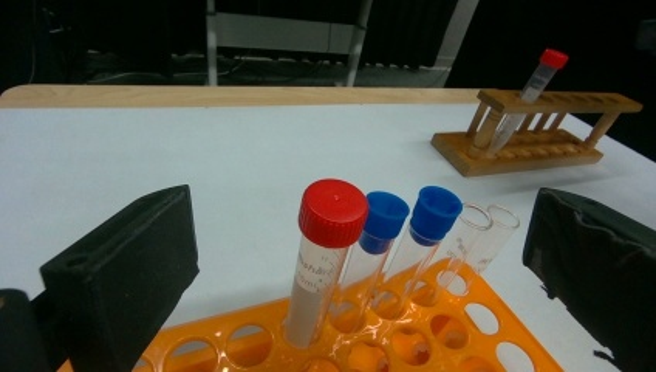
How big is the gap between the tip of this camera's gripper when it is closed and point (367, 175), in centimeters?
22.1

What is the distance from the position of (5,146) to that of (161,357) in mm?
262

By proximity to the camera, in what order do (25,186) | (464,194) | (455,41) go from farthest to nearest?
(455,41), (464,194), (25,186)

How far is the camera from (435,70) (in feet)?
8.962

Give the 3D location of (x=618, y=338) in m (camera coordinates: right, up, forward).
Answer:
(0.055, -0.029, 0.063)

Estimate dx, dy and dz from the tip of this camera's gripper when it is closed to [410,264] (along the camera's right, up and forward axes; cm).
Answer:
(2.4, -2.4, 2.4)

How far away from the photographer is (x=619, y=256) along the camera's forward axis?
0.202ft

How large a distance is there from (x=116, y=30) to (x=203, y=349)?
188.1 cm

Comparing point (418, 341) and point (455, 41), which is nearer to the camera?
point (418, 341)

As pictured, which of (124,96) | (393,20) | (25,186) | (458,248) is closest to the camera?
(458,248)

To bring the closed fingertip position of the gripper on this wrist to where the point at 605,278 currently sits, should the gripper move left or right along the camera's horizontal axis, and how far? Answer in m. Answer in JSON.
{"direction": "right", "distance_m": 0.044}

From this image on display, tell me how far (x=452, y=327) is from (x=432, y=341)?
0.020 metres

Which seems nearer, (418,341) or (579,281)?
(579,281)

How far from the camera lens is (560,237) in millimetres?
73

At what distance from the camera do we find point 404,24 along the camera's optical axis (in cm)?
236.0

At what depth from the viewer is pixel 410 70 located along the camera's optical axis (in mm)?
2619

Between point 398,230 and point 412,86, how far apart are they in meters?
2.421

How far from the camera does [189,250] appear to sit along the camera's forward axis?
3.11 inches

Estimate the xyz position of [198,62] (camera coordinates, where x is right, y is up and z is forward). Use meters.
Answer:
(-0.777, 0.744, 2.011)

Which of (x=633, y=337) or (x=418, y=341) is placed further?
(x=418, y=341)

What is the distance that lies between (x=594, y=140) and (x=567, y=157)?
0.060 m

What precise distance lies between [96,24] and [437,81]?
214.6 centimetres

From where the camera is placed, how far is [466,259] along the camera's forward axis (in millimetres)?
157

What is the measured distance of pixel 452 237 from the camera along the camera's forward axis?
144 mm

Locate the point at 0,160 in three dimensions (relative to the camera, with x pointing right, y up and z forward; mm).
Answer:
(-252, 20, 257)

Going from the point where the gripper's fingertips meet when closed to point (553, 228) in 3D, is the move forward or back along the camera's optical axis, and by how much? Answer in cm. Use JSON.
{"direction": "back", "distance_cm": 3.8}

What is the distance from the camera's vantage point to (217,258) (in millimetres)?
226
